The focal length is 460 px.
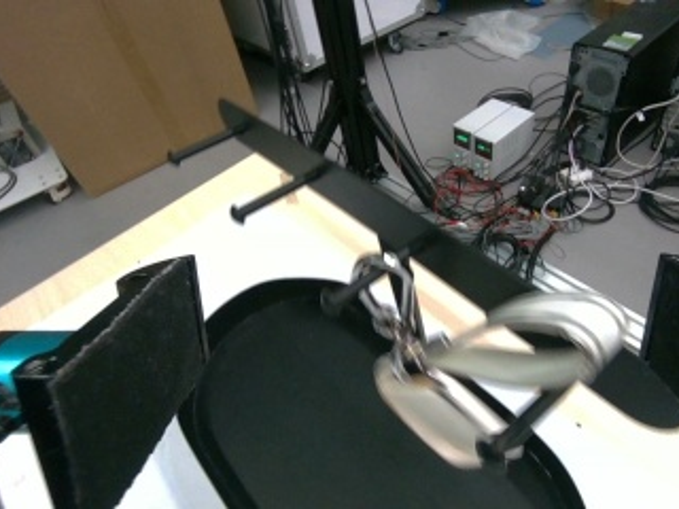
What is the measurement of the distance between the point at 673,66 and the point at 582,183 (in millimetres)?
434

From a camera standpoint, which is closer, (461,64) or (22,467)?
(22,467)

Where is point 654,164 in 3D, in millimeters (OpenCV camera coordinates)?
(922, -264, 1278)

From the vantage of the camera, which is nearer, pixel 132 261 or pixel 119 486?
pixel 119 486

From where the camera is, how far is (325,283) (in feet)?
1.207

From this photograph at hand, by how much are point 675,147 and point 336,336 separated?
1402mm

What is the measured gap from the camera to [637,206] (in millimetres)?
1221

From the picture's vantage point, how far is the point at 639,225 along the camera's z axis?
3.858 ft

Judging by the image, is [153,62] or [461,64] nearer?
[153,62]

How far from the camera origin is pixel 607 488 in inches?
9.97

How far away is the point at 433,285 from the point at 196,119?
1676 millimetres

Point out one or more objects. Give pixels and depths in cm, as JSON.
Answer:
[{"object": "black rack", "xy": [349, 191], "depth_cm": 18.5}]

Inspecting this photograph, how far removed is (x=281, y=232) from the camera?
46.1 cm

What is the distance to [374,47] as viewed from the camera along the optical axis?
84.89 inches

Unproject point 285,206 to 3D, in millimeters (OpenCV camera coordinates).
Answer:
(-59, -53, 520)

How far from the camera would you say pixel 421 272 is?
405 mm

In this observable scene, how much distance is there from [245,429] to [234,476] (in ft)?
0.100

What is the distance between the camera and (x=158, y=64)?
5.451 ft
